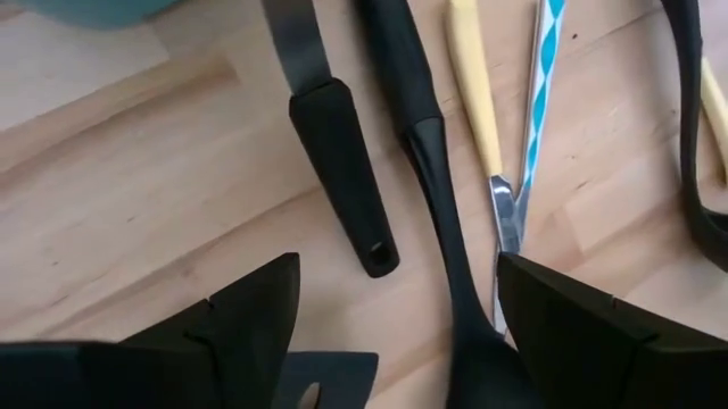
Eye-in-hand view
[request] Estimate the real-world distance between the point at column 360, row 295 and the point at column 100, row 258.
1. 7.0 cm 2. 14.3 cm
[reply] 2
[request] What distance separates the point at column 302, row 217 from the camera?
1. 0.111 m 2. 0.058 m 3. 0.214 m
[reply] 3
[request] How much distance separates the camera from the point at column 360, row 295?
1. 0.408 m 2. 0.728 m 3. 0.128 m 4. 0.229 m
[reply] 4
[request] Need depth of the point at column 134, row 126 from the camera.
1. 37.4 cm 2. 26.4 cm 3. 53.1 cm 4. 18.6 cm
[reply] 4
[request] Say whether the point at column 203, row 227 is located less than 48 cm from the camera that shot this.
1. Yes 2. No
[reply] 1
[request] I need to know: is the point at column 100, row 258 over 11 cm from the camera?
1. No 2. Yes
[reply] 2
